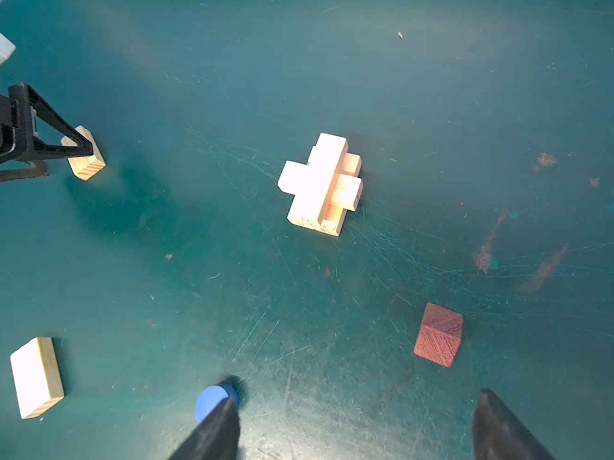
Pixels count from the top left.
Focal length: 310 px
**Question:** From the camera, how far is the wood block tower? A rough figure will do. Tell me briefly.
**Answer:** The depth is 26 cm.

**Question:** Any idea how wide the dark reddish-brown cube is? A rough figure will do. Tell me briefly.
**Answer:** About 3 cm, judging by the image.

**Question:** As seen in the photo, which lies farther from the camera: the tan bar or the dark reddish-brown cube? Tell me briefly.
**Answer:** The tan bar is the farther one.

